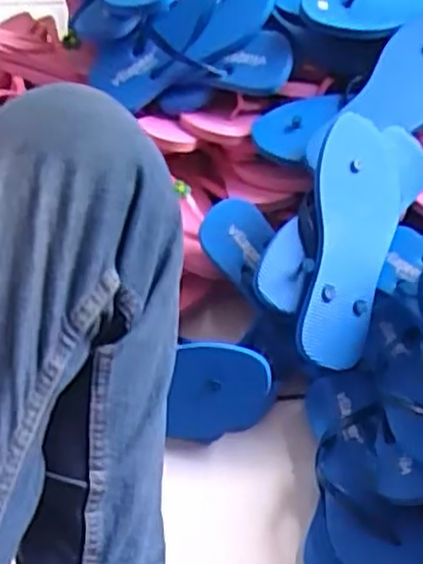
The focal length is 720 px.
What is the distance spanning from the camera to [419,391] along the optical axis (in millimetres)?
623

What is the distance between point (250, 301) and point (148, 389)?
33.0 centimetres

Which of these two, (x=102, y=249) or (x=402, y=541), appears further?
(x=402, y=541)

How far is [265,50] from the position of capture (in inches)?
33.17

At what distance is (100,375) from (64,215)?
0.310 ft

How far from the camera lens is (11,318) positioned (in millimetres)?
388

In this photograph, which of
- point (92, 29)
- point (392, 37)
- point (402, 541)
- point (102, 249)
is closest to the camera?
point (102, 249)

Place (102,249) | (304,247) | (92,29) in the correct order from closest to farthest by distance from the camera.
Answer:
(102,249)
(304,247)
(92,29)

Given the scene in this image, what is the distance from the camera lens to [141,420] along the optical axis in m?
0.466

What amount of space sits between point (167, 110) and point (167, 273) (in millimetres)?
467

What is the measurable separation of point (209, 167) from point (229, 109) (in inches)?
2.65

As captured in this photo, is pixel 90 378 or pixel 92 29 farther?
pixel 92 29

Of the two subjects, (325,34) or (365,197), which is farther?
(325,34)

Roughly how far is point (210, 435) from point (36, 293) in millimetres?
355

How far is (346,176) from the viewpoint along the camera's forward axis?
0.720m

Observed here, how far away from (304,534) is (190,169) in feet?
1.474

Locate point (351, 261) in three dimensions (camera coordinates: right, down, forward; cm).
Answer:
(13.7, -1.9, 70.5)

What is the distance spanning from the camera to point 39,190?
1.305ft

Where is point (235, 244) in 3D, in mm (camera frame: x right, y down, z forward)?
(27, -36, 763)

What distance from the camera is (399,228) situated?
2.383 feet

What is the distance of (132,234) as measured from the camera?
0.426 m

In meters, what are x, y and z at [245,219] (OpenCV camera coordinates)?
(0.037, -0.060, 0.761)

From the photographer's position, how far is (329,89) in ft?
2.788
